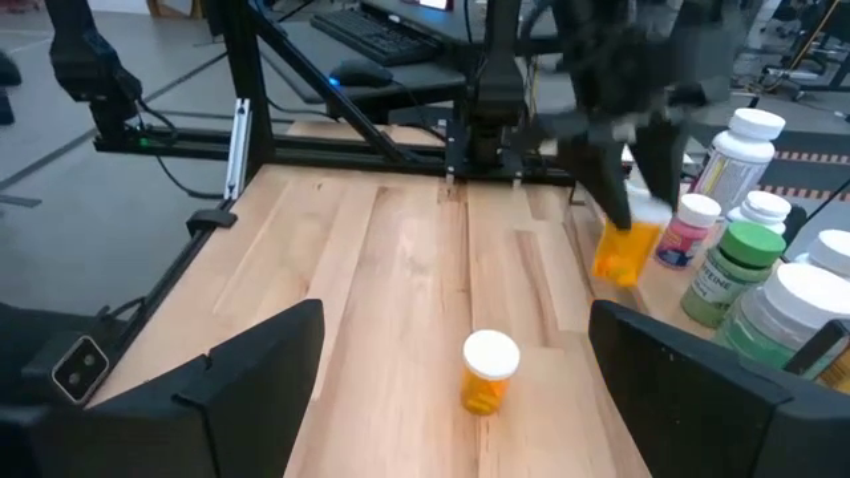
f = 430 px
How far do the arm's fingertips sit from the green bottle at x=736, y=267? Report lengths in mm. A rough figure will do. 377
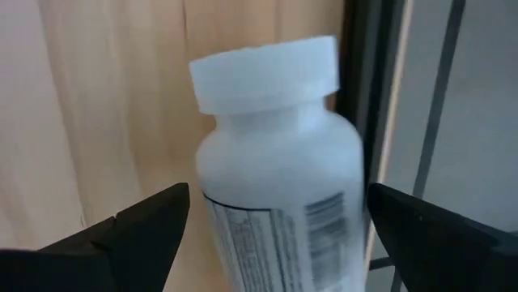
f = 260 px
How far do the arm's fingertips sit from the white bottle at x=279, y=158? Report lengths in mm. A rough figure will do. 27
